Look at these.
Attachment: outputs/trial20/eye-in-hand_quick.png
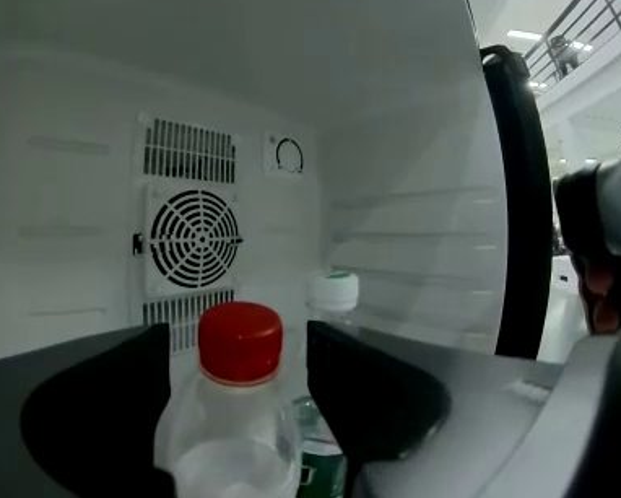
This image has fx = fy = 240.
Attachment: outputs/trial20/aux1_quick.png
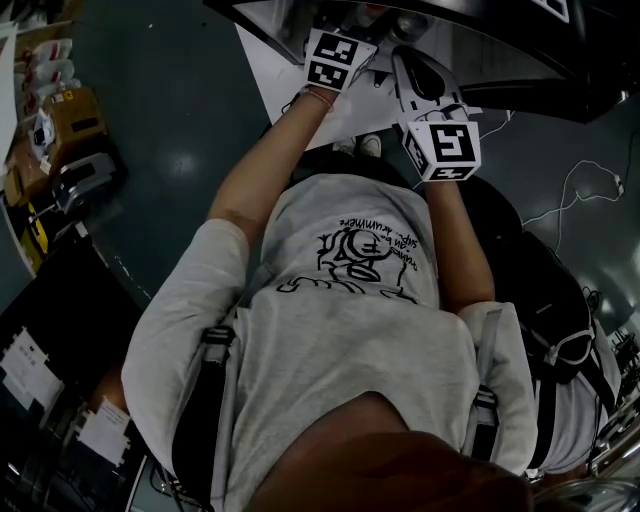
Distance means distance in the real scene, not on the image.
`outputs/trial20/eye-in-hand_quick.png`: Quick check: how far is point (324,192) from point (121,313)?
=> 25.3cm
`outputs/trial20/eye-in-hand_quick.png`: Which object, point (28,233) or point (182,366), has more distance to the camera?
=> Point (182,366)
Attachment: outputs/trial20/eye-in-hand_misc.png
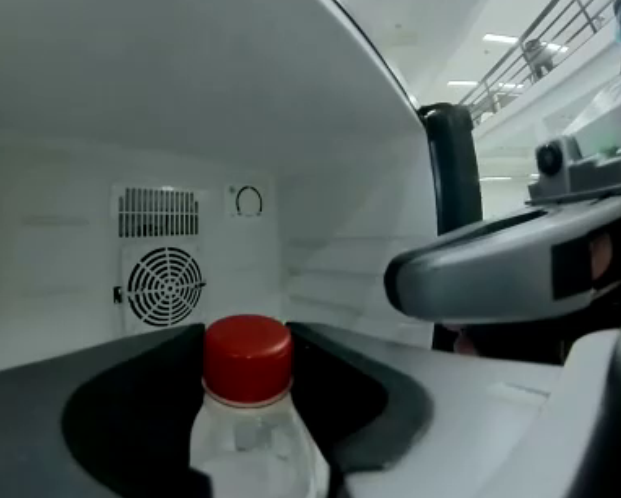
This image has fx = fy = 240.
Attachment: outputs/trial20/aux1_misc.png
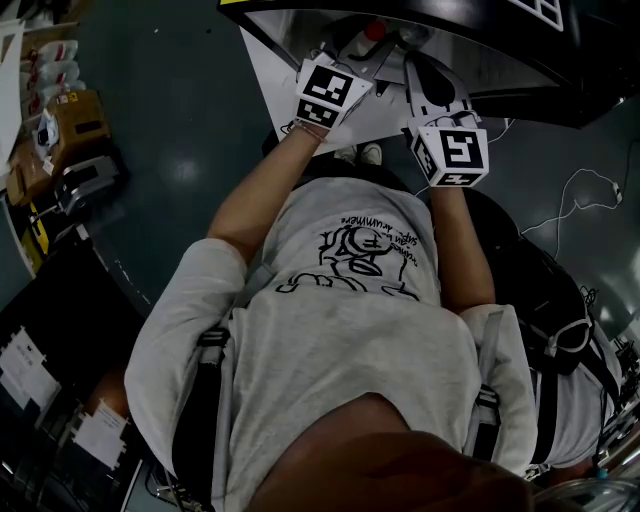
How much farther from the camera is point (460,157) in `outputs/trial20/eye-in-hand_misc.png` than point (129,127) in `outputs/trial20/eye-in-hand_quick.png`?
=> 10.8cm
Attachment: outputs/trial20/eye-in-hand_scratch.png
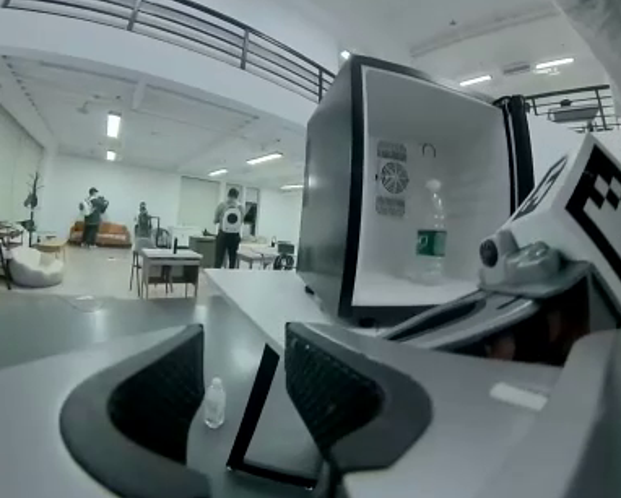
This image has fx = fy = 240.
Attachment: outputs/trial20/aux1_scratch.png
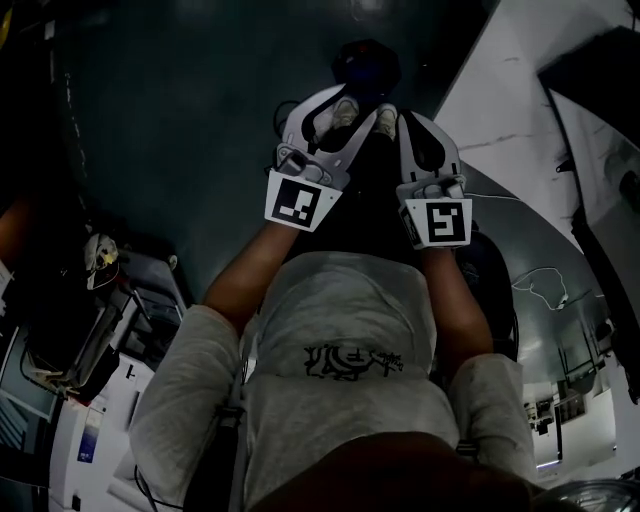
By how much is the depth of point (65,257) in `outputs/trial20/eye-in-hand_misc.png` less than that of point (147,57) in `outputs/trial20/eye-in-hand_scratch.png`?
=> 151.1cm
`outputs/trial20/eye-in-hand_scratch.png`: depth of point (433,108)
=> 50.5cm
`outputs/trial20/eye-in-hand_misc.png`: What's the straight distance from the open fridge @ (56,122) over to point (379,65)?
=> 22.5cm
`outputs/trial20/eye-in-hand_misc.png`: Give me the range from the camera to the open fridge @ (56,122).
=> 9.8cm
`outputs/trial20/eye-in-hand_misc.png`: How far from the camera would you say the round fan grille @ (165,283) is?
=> 20.9cm
